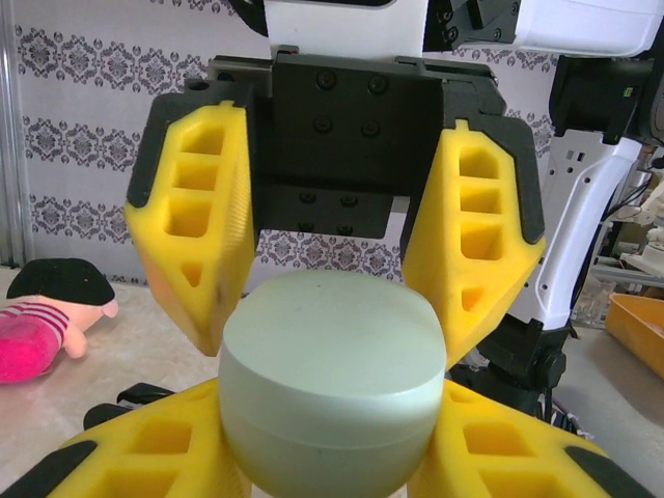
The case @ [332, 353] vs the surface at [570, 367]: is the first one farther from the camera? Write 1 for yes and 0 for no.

0

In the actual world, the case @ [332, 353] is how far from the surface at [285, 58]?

3.8 in

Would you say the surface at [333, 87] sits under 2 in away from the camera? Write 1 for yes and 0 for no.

0

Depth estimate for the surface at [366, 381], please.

2.5 in

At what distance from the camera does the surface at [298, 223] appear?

6.5 in

